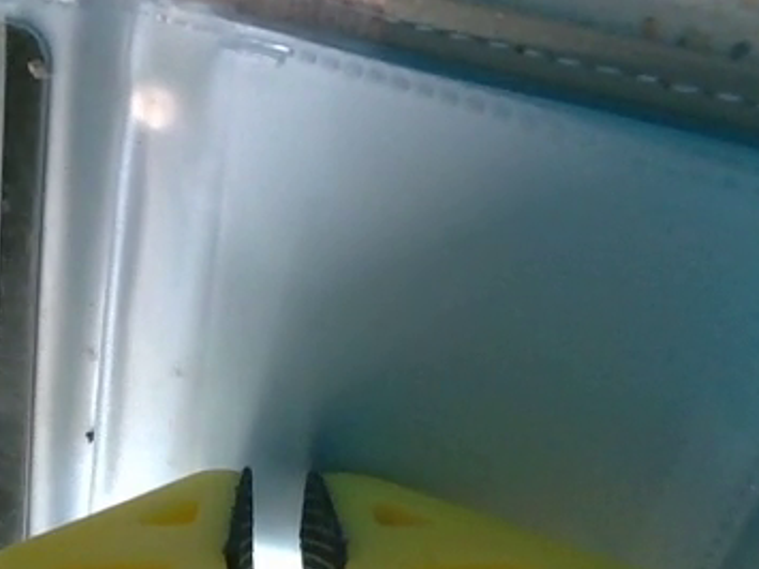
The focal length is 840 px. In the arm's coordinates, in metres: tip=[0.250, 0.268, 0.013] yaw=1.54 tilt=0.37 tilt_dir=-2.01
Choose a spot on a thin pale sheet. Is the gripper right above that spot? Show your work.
Thin pale sheet: pixel (484, 321)
Where the gripper would land: (292, 498)
Offset right in the image ≈ 0.020 m
Offset up in the image ≈ 0.026 m
Image right, in the arm's axes = (cos(yaw), sin(yaw)) = (cos(1.54), sin(1.54)) = (0.031, 1.000)
Image up, in the arm's axes = (-sin(yaw), cos(yaw)) = (-1.000, 0.031)
Move = offset right * image right + offset up * image up = 0.020 * (0.031, 1.000) + 0.026 * (-1.000, 0.031) = (-0.025, 0.021) m
Target = tip + move = (0.250, 0.268) + (-0.025, 0.021) = (0.225, 0.289) m
Length of the move = sqrt((-0.025)^2 + 0.021^2) = 0.033 m
Lined up (within 0.02 m)? 0.033 >= 0.02, so no
